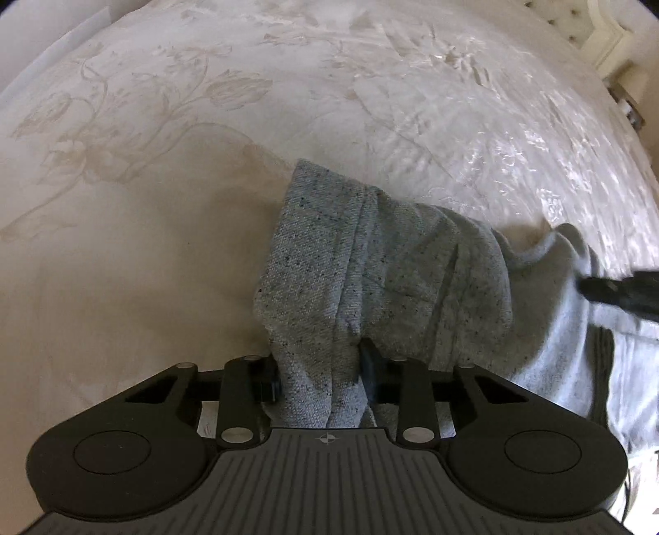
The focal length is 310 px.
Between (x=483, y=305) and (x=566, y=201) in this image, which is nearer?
(x=483, y=305)

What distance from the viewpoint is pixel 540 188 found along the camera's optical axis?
0.263 m

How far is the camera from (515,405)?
63 millimetres

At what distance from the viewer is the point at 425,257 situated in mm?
140

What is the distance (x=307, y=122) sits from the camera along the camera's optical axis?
20.0 centimetres

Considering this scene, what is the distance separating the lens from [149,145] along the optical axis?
164mm

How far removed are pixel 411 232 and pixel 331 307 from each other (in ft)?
0.180

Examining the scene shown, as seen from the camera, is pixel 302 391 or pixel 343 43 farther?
pixel 343 43

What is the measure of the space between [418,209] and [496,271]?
0.169 feet

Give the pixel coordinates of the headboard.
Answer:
(609, 32)

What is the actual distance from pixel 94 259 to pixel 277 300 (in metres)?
0.114

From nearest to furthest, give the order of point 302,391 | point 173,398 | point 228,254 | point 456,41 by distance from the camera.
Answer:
point 173,398
point 302,391
point 228,254
point 456,41

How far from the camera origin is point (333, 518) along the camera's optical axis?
0.039 m

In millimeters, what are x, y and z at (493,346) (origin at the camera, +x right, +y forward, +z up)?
(84, 137, -33)

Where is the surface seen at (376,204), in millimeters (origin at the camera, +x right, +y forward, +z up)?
(23, 139, 36)

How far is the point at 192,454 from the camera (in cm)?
5.1

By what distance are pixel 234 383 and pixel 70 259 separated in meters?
0.138

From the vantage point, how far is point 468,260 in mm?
141
